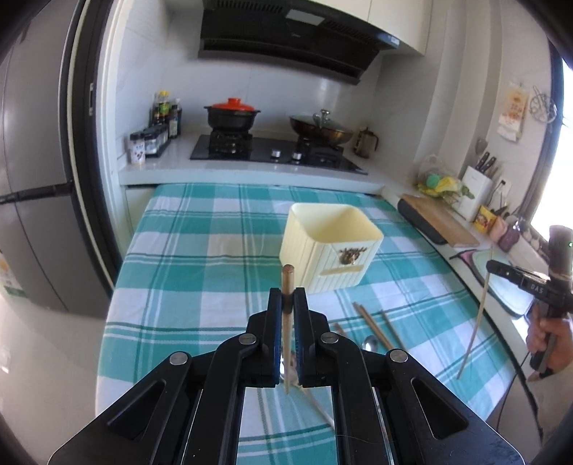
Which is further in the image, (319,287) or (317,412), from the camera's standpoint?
(319,287)

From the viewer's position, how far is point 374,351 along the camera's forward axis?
315 mm

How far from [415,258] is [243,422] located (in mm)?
596

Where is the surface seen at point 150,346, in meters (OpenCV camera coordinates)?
(-0.203, 0.170, 0.257)

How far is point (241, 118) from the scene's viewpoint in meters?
0.813

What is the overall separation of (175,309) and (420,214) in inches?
30.85

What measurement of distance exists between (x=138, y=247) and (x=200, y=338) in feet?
0.867

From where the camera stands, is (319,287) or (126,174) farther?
(126,174)

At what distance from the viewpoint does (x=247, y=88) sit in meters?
1.006

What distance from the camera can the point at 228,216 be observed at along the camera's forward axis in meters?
0.572

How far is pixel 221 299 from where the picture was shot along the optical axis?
14.31 inches

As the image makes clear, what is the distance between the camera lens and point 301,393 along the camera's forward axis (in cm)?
25.4

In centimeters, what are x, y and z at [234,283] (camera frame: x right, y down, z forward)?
(-9.6, 9.4, 39.8)

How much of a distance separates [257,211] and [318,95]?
931 millimetres

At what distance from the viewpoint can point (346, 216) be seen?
46.9cm

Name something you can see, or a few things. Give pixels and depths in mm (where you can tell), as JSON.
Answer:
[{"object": "spoon", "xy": [370, 343], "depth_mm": 315}, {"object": "wooden chopstick", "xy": [287, 287]}, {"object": "cream utensil box", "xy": [329, 253], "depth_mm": 353}, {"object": "desk", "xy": [186, 273], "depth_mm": 390}]

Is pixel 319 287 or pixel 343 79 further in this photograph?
pixel 343 79

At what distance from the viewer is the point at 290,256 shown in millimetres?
420
